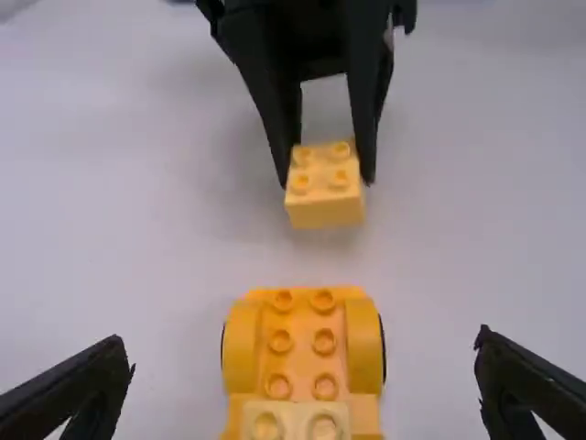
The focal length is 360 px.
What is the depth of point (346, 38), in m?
0.147
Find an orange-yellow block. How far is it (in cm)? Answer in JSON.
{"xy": [324, 188], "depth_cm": 15.0}
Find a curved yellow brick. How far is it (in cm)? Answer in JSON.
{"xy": [363, 329], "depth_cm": 12.3}
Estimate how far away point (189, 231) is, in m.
0.199
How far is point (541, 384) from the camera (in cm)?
6.9
